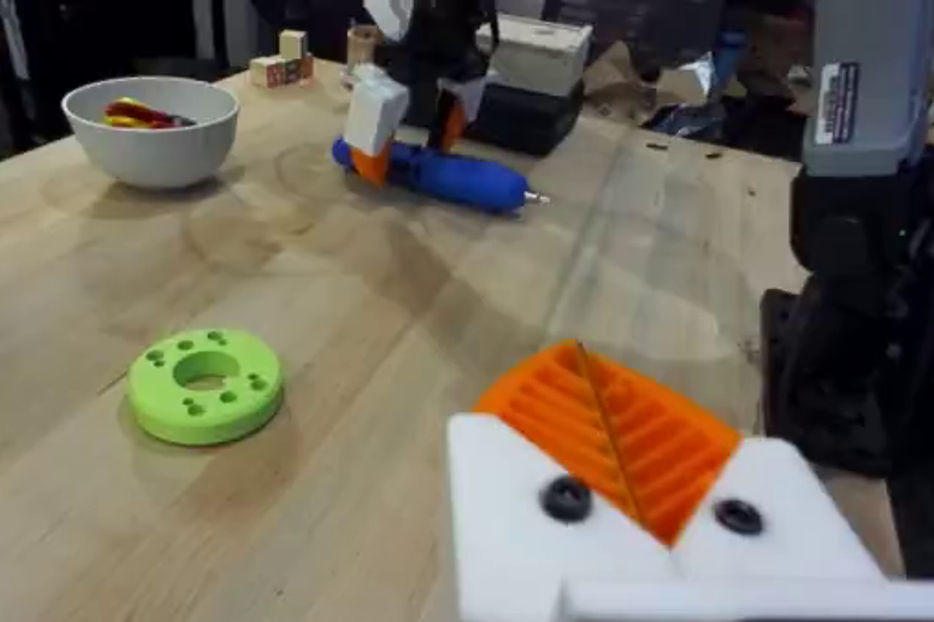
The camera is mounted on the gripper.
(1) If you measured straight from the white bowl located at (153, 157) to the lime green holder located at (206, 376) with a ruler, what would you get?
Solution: 9.9 inches
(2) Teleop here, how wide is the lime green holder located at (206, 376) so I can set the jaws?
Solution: 3.3 inches
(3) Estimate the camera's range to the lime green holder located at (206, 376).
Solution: 16.4 inches
